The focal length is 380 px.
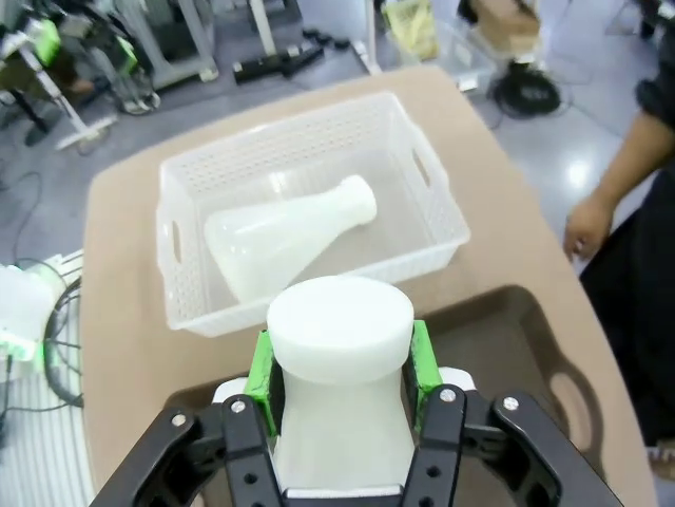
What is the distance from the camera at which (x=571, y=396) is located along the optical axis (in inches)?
11.97

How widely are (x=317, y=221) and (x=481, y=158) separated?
241 mm

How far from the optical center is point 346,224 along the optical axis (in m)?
0.441

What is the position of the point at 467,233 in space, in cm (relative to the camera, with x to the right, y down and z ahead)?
(13.1, -3.0, 35.3)

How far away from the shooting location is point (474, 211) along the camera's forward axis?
436 millimetres

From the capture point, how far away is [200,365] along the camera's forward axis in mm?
422

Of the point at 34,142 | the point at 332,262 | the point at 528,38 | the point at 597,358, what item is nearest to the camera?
the point at 597,358

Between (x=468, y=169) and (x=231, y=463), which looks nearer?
(x=231, y=463)

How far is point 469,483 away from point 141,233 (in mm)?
558

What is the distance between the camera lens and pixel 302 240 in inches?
16.92

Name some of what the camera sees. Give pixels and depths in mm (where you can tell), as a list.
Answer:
- white lattice plastic basket [317, 117]
- translucent frosted-white conical flask [286, 248]: 428 mm

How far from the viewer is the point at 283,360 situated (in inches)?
4.64

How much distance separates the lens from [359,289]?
0.460 feet

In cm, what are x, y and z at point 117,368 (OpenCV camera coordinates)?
(-28.5, 13.8, 44.9)

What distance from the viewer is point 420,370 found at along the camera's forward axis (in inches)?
4.42

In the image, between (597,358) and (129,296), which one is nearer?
(597,358)

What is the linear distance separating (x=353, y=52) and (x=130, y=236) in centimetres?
170.3

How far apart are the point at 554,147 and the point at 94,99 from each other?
9.090 ft
